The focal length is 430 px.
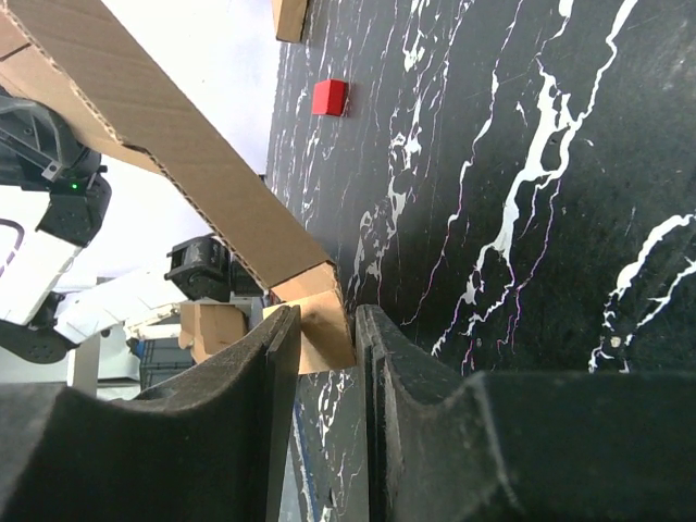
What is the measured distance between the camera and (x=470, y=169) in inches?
7.21

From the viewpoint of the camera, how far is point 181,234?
3.000 feet

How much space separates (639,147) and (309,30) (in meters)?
0.486

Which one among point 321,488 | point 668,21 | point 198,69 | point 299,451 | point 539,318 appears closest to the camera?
point 668,21

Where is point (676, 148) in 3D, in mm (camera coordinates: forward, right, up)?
(102, 79, 28)

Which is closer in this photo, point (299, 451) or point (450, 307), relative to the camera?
point (450, 307)

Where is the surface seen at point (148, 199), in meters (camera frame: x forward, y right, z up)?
(0.857, -0.403, 0.132)

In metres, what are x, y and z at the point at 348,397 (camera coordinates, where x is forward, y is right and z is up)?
(0.321, 0.000, -0.100)

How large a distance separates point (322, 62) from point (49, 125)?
257 mm

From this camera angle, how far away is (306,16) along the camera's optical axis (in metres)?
0.533

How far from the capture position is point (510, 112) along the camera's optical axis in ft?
0.523

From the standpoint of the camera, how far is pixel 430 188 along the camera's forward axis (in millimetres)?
216

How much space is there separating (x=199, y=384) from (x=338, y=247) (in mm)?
283

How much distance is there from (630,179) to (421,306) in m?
0.121

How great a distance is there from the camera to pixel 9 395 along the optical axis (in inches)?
1.44

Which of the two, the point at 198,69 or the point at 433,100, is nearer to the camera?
the point at 433,100

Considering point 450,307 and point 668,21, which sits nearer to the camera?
point 668,21

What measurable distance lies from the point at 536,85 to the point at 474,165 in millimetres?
41

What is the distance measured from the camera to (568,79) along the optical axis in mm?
134

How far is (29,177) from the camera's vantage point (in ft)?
1.513

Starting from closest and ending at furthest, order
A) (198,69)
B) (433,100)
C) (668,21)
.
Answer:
(668,21) → (433,100) → (198,69)

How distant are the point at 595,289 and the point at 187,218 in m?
0.887

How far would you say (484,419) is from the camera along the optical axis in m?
0.036
